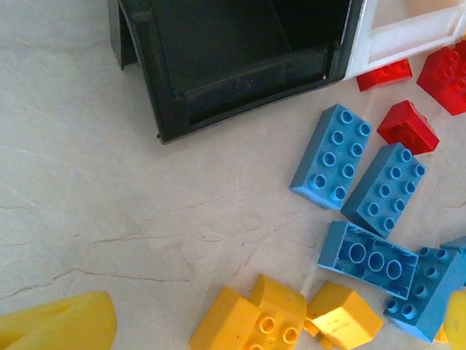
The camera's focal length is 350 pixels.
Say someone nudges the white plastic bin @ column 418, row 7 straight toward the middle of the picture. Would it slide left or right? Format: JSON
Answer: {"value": "left"}
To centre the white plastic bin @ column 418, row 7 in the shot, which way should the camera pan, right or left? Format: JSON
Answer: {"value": "right"}
